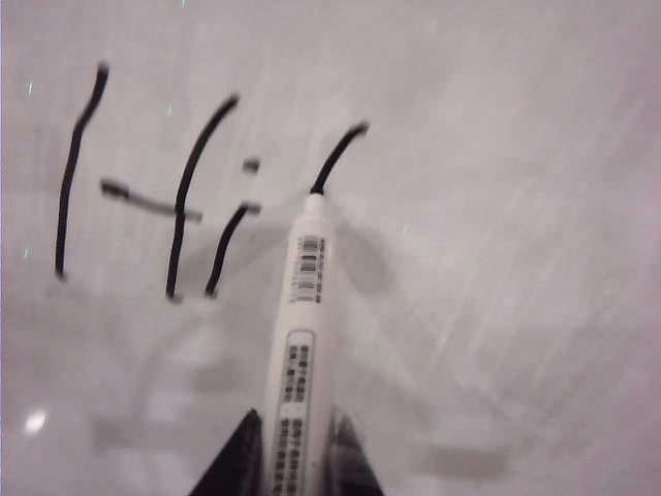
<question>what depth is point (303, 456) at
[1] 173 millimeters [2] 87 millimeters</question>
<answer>[2]</answer>
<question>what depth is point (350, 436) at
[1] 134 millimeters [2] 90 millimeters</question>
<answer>[2]</answer>
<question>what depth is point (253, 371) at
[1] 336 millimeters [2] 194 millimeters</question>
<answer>[2]</answer>
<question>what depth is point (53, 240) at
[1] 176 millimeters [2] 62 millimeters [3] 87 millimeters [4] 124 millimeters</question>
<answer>[1]</answer>
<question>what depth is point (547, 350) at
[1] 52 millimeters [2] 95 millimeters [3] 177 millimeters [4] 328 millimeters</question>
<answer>[3]</answer>
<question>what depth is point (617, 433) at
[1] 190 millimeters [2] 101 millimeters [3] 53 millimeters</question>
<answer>[1]</answer>
